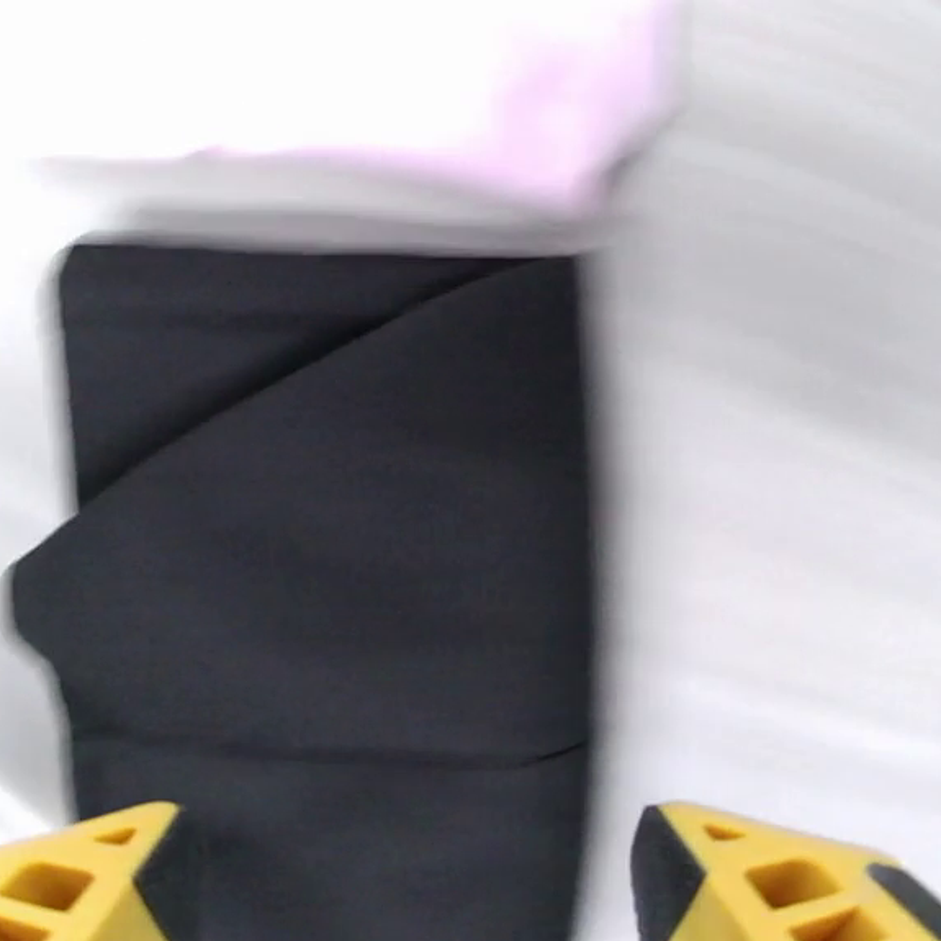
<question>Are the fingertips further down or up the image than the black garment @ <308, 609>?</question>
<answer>Down.</answer>
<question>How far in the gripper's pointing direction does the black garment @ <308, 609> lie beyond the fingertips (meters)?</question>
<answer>0.097m.</answer>
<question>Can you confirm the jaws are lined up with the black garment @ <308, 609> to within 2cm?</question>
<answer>No.</answer>
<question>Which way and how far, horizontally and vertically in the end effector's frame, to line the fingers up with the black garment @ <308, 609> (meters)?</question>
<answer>0.035m to the left / 0.027m down.</answer>
